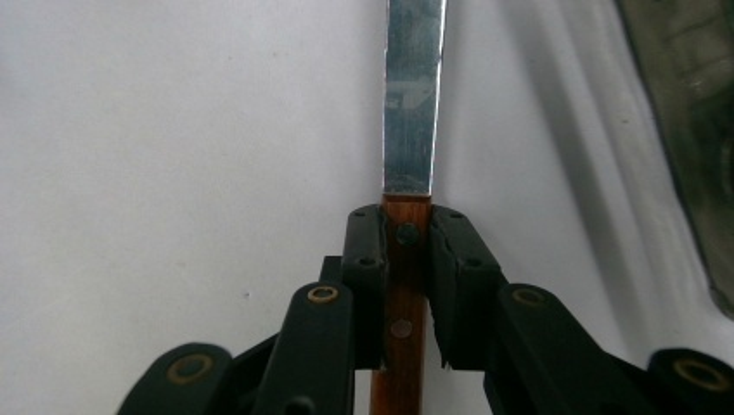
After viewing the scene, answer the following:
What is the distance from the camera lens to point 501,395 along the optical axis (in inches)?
2.61

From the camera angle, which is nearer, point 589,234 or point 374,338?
point 374,338

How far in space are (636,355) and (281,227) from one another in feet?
0.389

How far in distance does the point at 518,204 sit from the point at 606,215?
27 millimetres

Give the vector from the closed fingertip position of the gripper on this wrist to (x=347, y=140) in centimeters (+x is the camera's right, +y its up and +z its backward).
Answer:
(-1.4, 2.5, 0.6)

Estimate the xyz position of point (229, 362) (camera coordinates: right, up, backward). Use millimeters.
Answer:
(-20, -23, -56)

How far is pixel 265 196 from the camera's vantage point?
4.26 inches

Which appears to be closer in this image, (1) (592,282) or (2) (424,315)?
(2) (424,315)

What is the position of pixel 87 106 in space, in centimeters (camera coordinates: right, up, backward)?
(-7.8, 2.8, -10.4)

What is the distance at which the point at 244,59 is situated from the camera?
10.3 cm

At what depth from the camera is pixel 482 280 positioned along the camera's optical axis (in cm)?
6.9

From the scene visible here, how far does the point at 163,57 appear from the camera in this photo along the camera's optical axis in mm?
102

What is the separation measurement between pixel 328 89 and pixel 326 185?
27mm

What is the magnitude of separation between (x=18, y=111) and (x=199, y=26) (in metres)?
0.056

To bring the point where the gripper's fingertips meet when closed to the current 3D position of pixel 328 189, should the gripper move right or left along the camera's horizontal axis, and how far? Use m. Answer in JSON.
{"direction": "left", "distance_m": 0.020}

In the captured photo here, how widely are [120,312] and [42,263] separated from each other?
0.085ft

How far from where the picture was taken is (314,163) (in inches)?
4.22

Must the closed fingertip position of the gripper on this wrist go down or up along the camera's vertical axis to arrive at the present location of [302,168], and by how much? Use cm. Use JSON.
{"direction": "up", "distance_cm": 1.8}

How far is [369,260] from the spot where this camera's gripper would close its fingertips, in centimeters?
4.1

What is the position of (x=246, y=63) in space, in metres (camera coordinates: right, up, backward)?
(-0.033, 0.040, -0.103)

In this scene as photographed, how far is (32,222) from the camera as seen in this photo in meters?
0.108

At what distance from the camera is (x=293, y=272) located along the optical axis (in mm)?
112

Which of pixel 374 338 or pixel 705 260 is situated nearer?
pixel 374 338

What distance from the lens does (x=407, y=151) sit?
8.5 cm

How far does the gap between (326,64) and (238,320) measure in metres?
0.079
